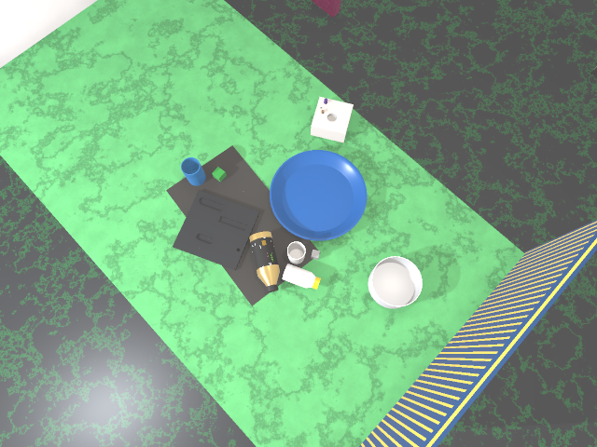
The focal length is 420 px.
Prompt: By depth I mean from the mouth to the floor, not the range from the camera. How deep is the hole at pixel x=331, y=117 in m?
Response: 0.013 meters

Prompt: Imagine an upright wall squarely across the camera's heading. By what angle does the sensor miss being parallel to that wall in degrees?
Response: 73°

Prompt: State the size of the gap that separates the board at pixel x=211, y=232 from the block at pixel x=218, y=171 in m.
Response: 0.045 meters

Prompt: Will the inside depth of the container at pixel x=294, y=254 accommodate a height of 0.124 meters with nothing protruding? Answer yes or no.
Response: No

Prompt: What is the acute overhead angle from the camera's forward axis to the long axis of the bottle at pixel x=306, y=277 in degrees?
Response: 70°

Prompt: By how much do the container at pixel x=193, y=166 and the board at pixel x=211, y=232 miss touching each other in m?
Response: 0.017 meters

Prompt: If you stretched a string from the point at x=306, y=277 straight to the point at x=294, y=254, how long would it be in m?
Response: 0.082 meters

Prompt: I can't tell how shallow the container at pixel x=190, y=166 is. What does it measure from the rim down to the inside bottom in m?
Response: 0.072 meters

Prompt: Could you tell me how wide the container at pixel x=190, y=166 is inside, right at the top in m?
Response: 0.046 meters

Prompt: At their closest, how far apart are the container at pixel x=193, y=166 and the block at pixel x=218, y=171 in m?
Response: 0.021 meters

